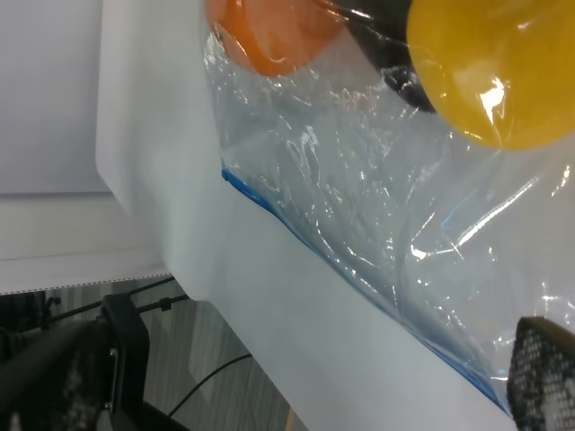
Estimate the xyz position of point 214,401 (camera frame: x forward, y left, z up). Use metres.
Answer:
(2.204, 0.288, -0.741)

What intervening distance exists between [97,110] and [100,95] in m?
0.027

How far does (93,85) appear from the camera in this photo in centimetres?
89.0

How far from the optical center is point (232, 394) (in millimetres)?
2051

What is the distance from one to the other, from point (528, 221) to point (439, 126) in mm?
67

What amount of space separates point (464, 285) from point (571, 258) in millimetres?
58

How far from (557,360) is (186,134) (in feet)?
1.675

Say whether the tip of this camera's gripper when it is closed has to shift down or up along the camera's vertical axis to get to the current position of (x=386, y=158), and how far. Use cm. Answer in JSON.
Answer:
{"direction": "up", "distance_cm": 6.5}

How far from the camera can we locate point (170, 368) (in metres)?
2.612

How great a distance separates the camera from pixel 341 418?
367mm

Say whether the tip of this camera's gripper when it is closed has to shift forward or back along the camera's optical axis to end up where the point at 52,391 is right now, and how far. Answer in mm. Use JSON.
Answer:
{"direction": "back", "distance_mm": 22}

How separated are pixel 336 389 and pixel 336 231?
0.111 meters

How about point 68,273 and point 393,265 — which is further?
point 68,273

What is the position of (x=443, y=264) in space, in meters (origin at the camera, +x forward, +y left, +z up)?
(0.281, -0.082, -0.024)

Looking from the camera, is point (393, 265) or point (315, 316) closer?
point (393, 265)

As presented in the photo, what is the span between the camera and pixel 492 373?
26.3 cm

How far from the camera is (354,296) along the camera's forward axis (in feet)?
1.145

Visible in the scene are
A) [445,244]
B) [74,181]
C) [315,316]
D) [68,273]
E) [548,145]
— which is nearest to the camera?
[548,145]

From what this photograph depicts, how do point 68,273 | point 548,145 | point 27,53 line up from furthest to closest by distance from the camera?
point 68,273 > point 27,53 > point 548,145

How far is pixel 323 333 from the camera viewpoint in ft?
1.246

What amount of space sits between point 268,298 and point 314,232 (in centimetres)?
10.1

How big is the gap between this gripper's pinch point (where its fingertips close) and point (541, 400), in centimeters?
4.7

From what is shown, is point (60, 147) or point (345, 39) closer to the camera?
point (345, 39)

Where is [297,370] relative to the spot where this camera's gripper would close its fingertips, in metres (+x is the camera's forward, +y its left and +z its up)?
(0.291, -0.005, -0.084)

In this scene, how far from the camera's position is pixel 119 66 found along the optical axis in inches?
30.20

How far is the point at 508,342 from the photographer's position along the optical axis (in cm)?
25.4

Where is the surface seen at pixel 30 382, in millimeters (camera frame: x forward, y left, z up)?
(91, 42, -27)
